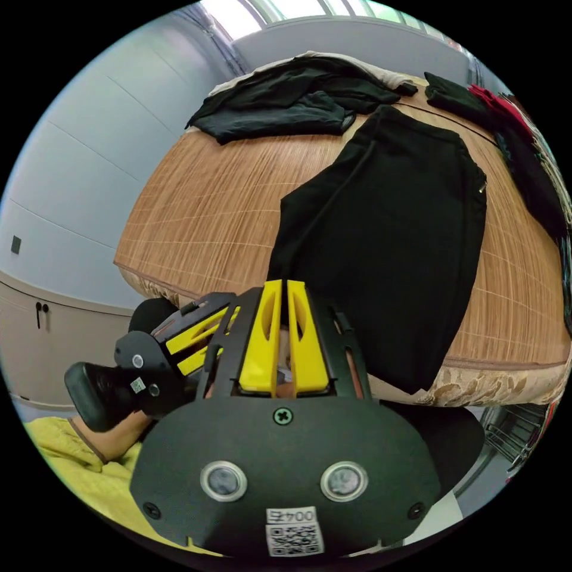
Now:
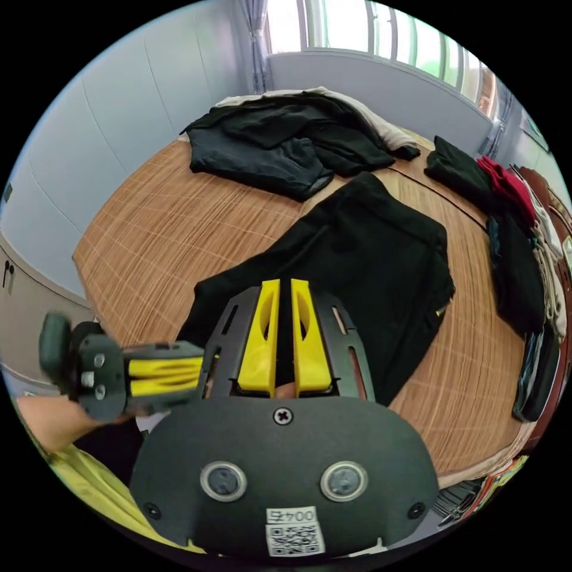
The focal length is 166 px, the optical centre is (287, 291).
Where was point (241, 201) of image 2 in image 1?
[285, 147]
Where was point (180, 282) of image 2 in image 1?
[256, 213]
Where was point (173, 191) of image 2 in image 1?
[209, 163]
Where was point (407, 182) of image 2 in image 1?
[417, 111]
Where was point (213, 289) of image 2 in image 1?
[299, 198]
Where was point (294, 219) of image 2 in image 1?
[340, 147]
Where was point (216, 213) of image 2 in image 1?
[266, 159]
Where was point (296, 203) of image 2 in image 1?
[336, 137]
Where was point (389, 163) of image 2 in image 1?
[396, 99]
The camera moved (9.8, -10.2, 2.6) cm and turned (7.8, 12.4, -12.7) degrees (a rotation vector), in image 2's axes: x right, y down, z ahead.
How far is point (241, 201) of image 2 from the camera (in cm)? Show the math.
Match in image 1: (285, 147)
Lens distortion: too large to triangulate
Depth by eye ≈ 33.0 cm
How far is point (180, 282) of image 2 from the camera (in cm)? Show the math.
Match in image 1: (256, 213)
Lens distortion: too large to triangulate
Depth by eye ≈ 25.9 cm
